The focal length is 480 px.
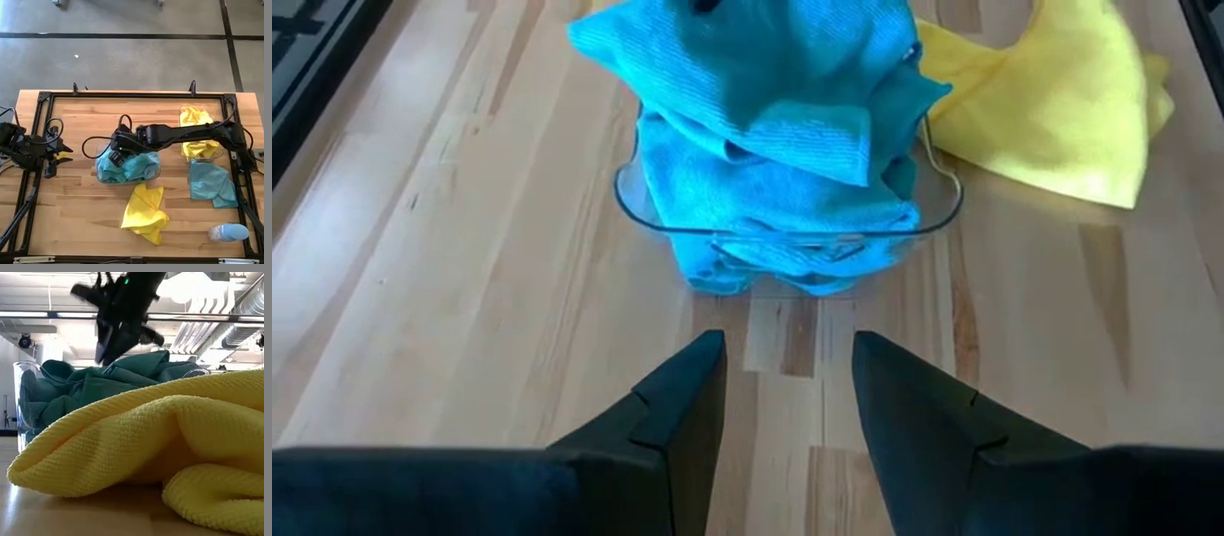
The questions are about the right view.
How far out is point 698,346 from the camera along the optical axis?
9.5 cm

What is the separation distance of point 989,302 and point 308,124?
0.532 meters

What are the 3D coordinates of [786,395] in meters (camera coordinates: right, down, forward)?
(0.022, 0.075, 0.294)

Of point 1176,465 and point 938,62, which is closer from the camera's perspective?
point 1176,465

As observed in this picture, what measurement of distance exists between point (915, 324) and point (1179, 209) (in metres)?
0.227

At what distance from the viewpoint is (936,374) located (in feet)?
0.271

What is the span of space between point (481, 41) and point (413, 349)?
0.280 metres

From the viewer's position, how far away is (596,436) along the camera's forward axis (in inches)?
2.42

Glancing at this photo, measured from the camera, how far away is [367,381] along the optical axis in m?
0.297

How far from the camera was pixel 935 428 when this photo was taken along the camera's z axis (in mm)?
69

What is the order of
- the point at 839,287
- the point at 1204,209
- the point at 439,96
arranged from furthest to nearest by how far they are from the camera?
the point at 439,96, the point at 1204,209, the point at 839,287

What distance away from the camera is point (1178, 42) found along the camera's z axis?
1.384 feet

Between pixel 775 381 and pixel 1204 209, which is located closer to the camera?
pixel 775 381

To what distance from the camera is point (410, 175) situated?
0.361m

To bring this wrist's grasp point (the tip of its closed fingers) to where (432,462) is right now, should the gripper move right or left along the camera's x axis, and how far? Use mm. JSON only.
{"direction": "left", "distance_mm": 34}

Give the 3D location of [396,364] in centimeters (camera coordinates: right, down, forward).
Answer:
(-22.4, 5.9, 30.1)

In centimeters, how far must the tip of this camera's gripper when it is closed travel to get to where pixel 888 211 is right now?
14.7

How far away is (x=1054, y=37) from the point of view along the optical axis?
36.5 cm

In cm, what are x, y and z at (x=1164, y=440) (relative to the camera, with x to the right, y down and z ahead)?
(24.6, 10.0, 28.4)

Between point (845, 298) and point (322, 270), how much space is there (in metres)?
0.359

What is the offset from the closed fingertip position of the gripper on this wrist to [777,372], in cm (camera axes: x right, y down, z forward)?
(0.6, 4.3, 19.0)

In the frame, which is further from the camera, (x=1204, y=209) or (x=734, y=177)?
(x=1204, y=209)

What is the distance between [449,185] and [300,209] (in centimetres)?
10.6

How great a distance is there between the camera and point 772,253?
258 millimetres

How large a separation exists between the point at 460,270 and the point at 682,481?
328mm

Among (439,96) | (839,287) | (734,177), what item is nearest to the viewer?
(734,177)

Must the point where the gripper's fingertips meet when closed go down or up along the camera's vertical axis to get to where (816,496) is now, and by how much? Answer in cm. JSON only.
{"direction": "down", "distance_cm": 10.7}
